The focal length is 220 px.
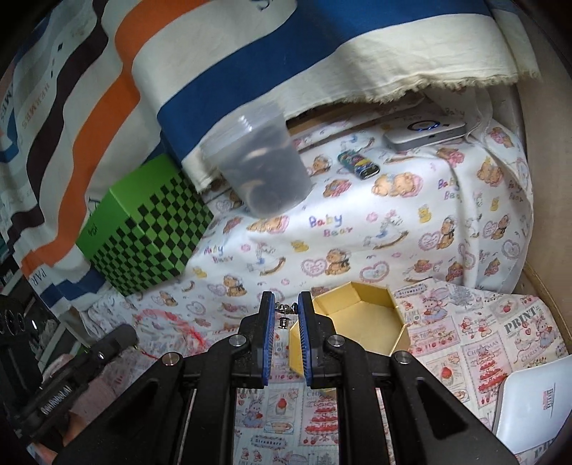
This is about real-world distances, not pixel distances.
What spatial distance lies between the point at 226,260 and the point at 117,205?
14.2 cm

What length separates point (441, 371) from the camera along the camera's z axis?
14.0 centimetres

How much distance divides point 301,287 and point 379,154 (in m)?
0.174

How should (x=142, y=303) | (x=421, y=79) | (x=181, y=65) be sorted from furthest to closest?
(x=142, y=303), (x=181, y=65), (x=421, y=79)

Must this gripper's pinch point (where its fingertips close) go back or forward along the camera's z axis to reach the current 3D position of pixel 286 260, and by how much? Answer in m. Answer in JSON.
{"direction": "forward", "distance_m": 0.109}

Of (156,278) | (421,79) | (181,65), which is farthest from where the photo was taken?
(156,278)

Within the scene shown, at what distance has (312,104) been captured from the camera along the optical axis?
0.218m

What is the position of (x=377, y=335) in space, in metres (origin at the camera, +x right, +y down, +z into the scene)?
(0.098, 0.101, 0.205)

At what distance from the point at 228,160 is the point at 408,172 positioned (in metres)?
0.164

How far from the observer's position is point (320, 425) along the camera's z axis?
0.509 ft

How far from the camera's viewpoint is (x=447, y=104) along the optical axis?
0.568 ft

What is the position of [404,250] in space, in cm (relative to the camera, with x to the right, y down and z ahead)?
(12.6, 1.0, 20.9)

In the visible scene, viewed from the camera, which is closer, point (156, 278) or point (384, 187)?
point (384, 187)

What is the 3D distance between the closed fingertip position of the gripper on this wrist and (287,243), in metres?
0.098

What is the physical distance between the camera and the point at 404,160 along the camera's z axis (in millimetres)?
174

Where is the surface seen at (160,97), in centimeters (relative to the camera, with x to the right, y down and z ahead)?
(-13.2, -15.0, 16.5)

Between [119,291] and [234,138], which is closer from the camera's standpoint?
[234,138]

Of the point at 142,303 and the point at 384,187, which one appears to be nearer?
the point at 384,187

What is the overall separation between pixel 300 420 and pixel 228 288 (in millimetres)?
184

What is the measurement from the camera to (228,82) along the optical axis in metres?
0.191

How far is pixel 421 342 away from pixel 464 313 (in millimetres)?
65

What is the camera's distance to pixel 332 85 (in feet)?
0.602

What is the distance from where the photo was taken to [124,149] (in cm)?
25.6

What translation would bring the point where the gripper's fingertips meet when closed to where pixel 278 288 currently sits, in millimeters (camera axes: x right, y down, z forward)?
(-11, 21, 133)

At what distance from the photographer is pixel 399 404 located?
0.048 m

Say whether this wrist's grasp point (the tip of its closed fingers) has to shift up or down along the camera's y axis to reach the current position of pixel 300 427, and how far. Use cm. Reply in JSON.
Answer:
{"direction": "down", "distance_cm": 15.1}

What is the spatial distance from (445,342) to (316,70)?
1.025 ft
